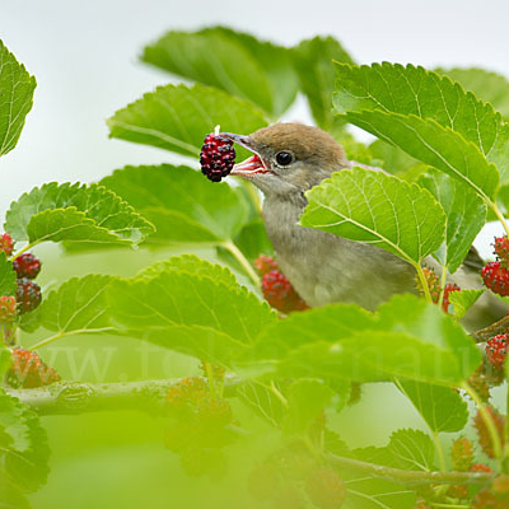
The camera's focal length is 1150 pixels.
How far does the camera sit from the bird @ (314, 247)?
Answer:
33.3 cm.
